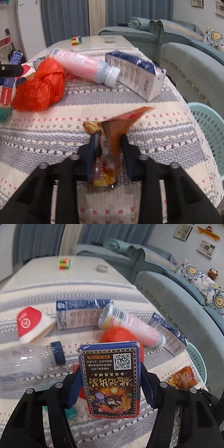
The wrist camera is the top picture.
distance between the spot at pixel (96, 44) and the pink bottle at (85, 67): 48.5 centimetres
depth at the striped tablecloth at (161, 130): 14.2 centimetres
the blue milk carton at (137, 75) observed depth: 17.9 centimetres
